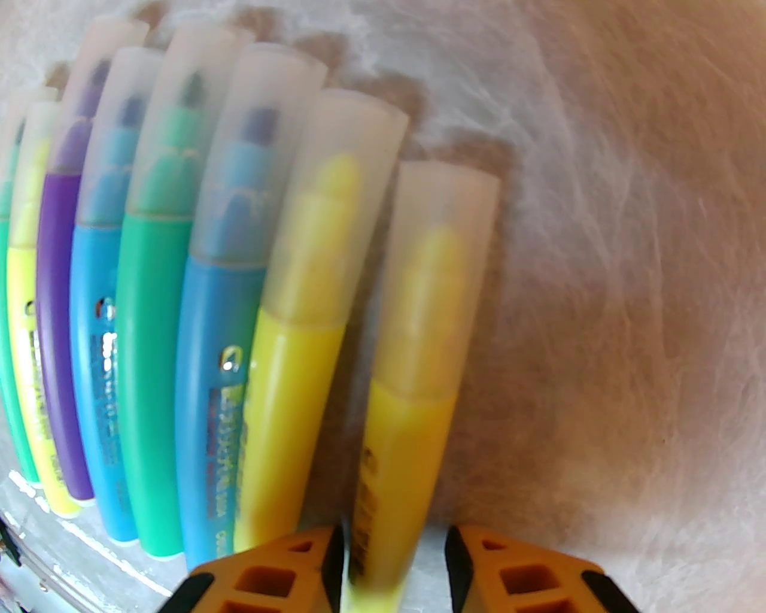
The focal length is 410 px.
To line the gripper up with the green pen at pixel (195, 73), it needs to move 0.037 m to the left.
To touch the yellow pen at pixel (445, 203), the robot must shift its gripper 0.006 m to the right, 0.075 m up and 0.000 m forward.
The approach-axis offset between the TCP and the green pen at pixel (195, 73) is 0.011 m.
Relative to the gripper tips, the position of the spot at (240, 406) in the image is higher.
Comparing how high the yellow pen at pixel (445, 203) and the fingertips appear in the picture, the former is higher.
